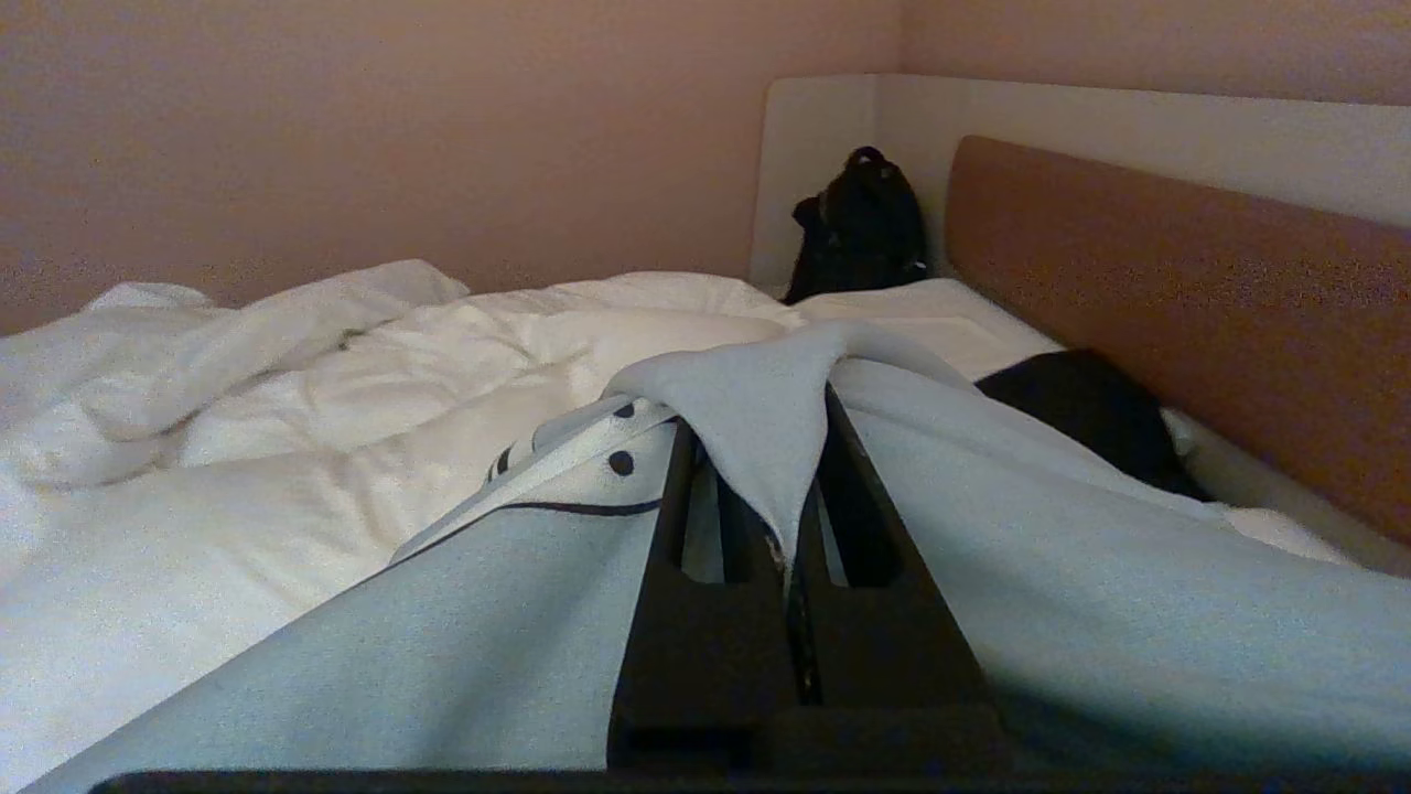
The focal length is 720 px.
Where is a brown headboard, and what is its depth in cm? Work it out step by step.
Pixel: (1191, 297)
Endpoints: (1157, 393), (1272, 201)
Size in pixels = sqrt((1272 - 1157)^2 + (393 - 201)^2) = 224 px
Actual size ≈ 30.0 cm
Depth = focal length * actual size / size in pixels = 720 * 30.0 / 224 = 96.4 cm
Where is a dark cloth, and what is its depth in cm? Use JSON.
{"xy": [1086, 407], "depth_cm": 110.1}
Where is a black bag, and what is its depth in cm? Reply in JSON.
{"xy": [863, 227], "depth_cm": 175.5}
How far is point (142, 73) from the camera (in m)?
1.786
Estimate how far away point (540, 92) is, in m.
1.958
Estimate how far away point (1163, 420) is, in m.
1.082
